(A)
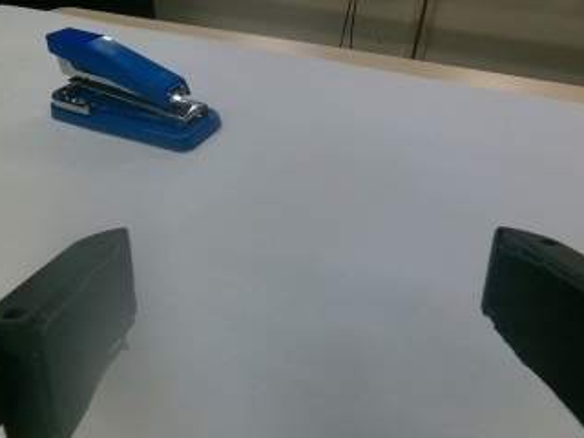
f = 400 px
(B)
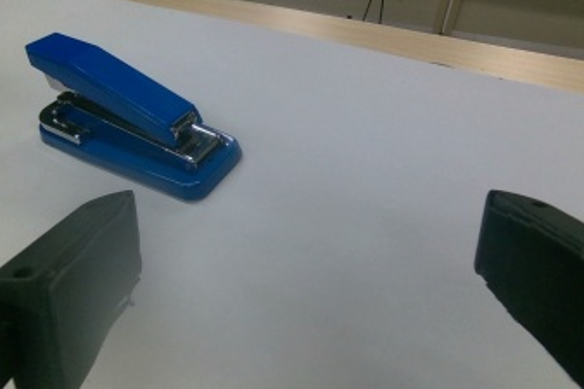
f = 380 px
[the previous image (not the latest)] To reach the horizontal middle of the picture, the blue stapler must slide right.
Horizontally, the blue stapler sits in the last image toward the left.
